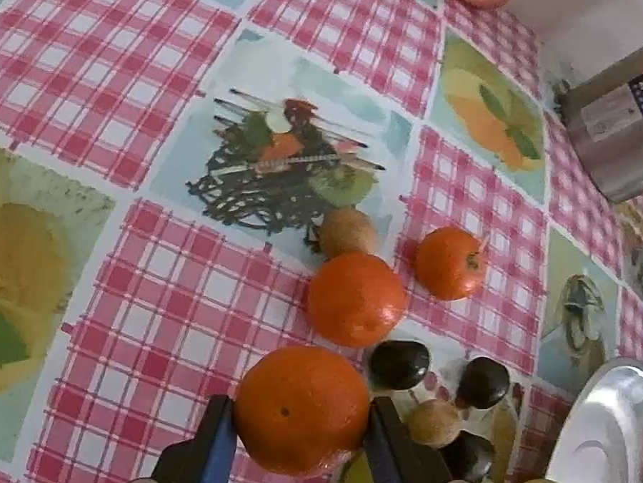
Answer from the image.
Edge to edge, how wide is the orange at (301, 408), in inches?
The span of the orange at (301, 408) from edge to edge is 1.4 inches.
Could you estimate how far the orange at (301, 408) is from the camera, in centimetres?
The distance between the lens and the orange at (301, 408) is 10.2 centimetres.
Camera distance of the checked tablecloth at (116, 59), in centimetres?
In camera coordinates, the checked tablecloth at (116, 59) has a depth of 17.8 centimetres.
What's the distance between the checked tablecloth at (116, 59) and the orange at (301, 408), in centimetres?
A string stretched from the checked tablecloth at (116, 59) to the orange at (301, 408) would measure 18.2 centimetres.
